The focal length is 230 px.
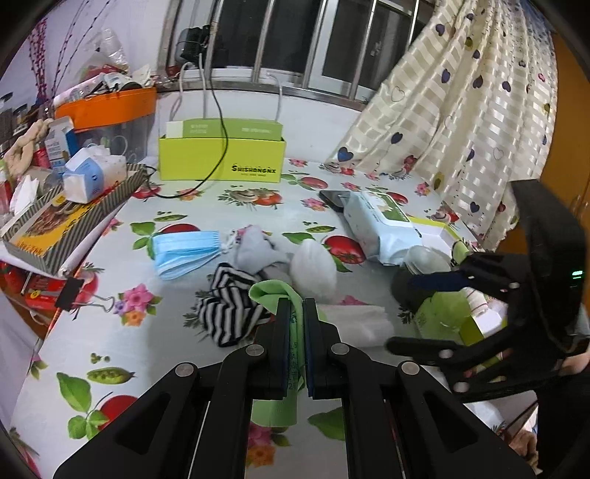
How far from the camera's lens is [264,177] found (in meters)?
0.476

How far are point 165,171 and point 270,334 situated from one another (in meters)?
0.458

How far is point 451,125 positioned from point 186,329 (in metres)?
0.896

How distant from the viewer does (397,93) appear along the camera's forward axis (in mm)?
497

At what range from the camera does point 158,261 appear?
22.7 cm

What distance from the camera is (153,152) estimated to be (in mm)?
551

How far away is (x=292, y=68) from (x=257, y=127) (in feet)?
1.196

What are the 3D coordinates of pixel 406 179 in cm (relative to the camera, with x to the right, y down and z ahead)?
(36.5, -21.8, 64.5)

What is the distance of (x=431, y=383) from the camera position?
0.055 metres

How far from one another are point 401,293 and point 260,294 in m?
0.199

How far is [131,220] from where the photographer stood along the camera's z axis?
0.973ft

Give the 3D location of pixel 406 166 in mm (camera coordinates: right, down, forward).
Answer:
(376, -270, 655)

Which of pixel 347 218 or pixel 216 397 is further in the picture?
pixel 347 218

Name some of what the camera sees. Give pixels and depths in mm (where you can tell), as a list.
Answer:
- table (111,332): 161 mm
- striped sock (231,311): 189 mm
- blue mask (186,252): 240 mm
- yellow-green box (225,164): 435 mm
- grey sock (258,251): 232 mm
- green cloth (275,295)

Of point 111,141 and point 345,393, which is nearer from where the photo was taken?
point 345,393

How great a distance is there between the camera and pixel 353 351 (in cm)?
7.6

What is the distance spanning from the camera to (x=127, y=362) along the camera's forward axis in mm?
146

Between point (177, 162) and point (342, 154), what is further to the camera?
point (342, 154)
